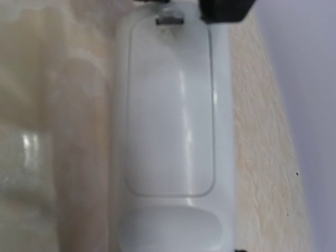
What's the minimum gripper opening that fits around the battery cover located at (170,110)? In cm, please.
2.8 cm.
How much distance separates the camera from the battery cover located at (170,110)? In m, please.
0.085 m.
